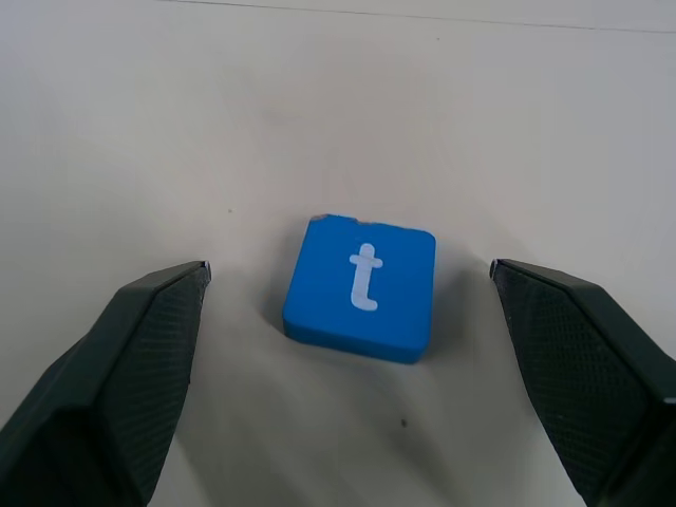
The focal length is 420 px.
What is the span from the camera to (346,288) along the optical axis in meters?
0.10

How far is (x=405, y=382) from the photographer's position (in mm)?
97

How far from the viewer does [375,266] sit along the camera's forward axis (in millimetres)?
99

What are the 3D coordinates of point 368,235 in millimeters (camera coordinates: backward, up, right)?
(-103, 5, 9)

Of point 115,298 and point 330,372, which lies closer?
point 115,298

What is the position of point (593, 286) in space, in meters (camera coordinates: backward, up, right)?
(-0.073, -0.006, 0.046)

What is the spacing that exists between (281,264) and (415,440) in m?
0.06

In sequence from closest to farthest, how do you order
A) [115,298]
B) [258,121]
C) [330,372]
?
[115,298] → [330,372] → [258,121]

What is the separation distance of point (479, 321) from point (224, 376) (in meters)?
0.06

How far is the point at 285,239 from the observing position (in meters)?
0.12

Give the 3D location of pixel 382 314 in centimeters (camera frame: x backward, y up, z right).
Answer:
(-9.2, -1.3, 1.1)

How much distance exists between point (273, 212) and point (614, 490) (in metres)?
0.10

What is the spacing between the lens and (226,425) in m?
0.09

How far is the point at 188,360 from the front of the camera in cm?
8.2

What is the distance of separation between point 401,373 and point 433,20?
156mm

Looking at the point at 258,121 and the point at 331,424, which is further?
the point at 258,121

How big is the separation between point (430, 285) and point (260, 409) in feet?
0.15

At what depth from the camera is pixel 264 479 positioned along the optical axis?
3.33 inches

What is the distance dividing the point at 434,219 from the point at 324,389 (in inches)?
2.28

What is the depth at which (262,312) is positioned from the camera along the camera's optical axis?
106mm

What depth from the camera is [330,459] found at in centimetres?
8.7

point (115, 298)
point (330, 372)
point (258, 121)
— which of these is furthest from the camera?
point (258, 121)

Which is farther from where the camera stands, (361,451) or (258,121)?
(258,121)
